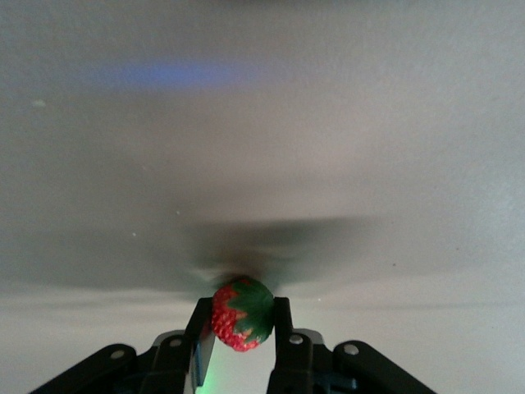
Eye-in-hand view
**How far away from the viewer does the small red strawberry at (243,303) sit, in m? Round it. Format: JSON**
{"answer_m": 0.14}

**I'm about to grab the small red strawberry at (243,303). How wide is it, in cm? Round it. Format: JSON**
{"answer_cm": 3}

